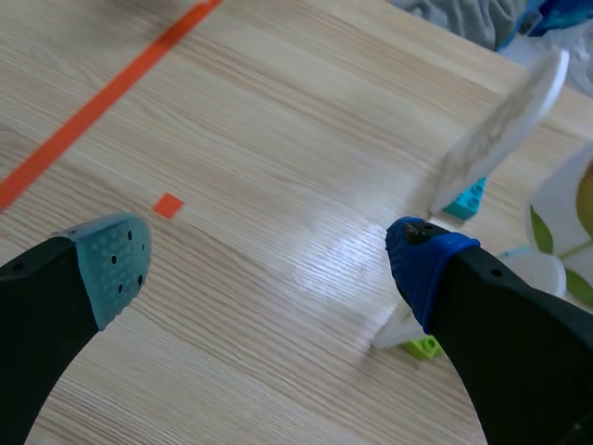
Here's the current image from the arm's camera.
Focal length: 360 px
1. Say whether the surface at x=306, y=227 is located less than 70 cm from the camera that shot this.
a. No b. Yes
b
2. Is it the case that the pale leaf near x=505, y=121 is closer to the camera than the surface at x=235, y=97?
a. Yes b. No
a
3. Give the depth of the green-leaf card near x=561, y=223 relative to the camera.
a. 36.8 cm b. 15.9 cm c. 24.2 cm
c
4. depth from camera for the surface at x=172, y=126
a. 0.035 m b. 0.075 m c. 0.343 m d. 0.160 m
c
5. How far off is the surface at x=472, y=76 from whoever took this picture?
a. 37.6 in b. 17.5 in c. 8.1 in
b
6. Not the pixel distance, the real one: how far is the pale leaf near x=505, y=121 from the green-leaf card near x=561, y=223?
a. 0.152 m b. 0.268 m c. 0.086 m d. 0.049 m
c
